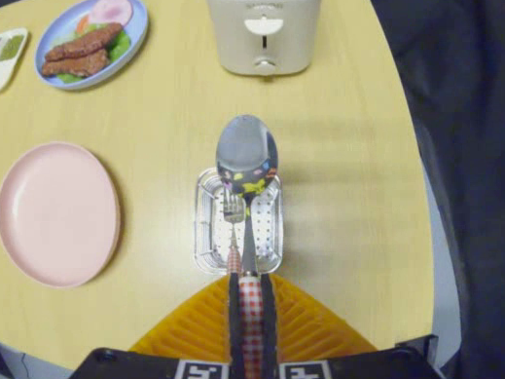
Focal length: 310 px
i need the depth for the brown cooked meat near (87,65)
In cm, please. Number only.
38.9
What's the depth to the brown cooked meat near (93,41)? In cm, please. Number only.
40.4
